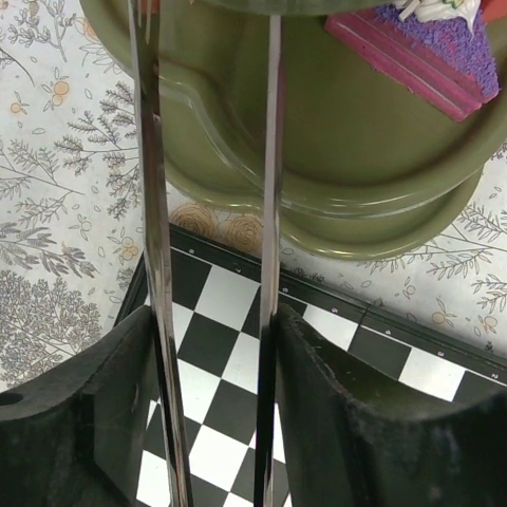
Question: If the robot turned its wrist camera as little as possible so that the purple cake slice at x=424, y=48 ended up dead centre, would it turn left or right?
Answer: right

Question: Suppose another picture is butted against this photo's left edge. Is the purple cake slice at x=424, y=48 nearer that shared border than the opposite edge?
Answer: no

